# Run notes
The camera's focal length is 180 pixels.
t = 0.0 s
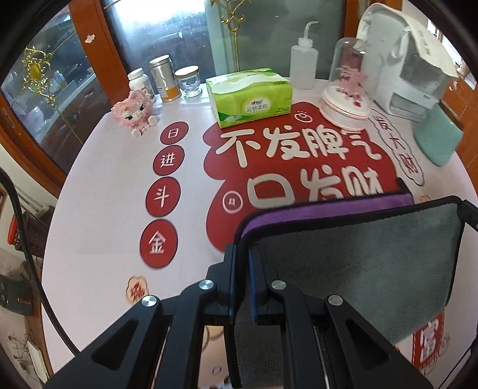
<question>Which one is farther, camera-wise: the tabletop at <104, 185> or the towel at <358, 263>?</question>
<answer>The tabletop.</answer>
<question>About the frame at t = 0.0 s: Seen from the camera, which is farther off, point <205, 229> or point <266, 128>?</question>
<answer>Point <266, 128>.</answer>
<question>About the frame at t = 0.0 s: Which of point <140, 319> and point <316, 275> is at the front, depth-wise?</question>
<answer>Point <140, 319>.</answer>
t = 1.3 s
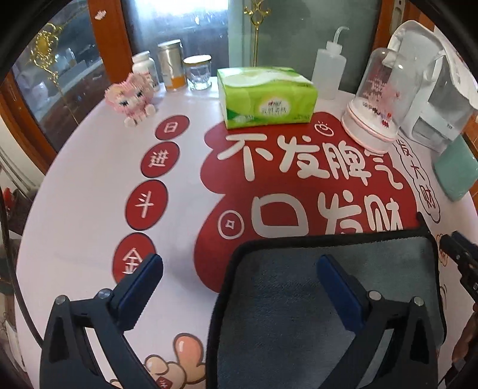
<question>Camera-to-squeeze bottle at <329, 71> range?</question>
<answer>25.9 centimeters.</answer>
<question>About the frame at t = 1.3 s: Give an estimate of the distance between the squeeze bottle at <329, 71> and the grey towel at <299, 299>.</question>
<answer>38.3 centimeters.</answer>
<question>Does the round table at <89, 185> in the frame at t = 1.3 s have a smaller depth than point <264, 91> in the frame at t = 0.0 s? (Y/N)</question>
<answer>Y.</answer>
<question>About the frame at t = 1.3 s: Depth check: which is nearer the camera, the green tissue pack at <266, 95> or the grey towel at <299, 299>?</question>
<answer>The grey towel.</answer>
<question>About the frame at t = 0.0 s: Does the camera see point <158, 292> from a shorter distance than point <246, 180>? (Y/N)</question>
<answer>Y.</answer>
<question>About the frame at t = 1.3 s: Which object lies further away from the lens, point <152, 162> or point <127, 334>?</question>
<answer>Point <152, 162>.</answer>
